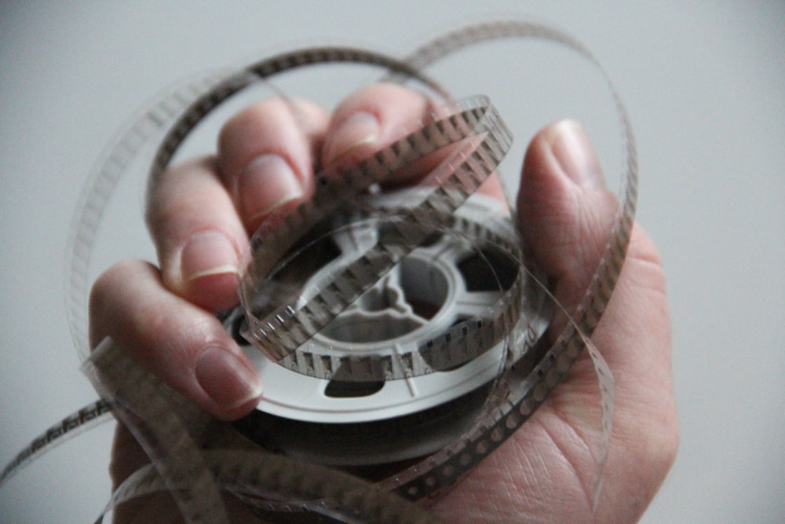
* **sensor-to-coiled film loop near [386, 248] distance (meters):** 0.254
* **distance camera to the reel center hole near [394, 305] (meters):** 0.279
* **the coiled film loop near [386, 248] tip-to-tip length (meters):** 0.071
